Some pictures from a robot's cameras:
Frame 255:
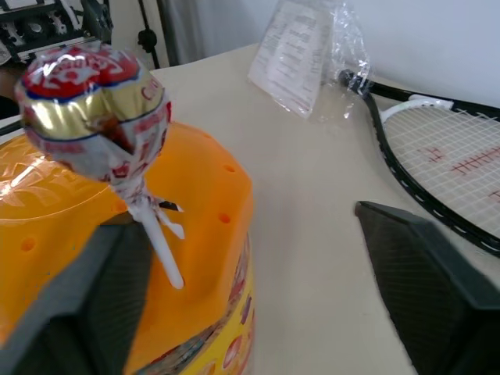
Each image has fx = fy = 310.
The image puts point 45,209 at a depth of 12.1 centimetres.
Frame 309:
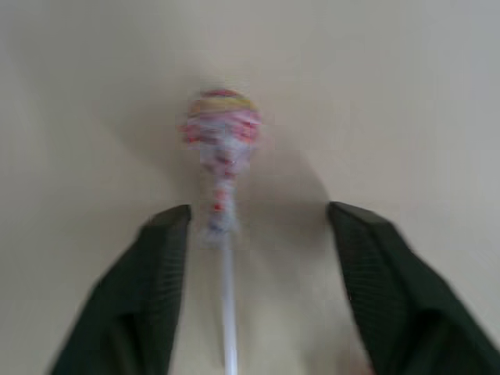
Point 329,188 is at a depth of 10.2 centimetres.
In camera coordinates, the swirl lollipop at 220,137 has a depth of 8.6 centimetres.
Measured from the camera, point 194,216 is 10.0 centimetres away.
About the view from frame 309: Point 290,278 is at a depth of 10.2 centimetres.
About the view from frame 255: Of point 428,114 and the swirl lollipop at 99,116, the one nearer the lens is the swirl lollipop at 99,116.
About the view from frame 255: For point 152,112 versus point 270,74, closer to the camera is point 152,112.
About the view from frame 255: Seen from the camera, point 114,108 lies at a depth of 6.7 centimetres.
